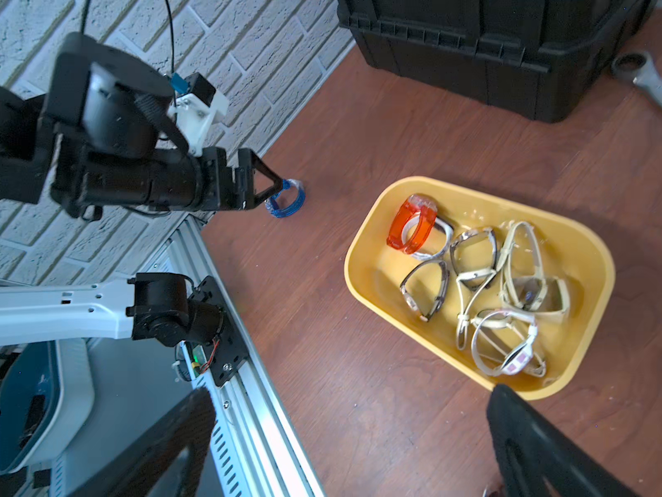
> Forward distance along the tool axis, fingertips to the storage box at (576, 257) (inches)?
approx. 7.0 inches
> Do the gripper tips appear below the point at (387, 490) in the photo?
no
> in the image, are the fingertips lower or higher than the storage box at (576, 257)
lower
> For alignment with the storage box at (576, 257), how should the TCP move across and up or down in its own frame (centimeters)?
21.7 centimeters to the right, then 4.4 centimeters down
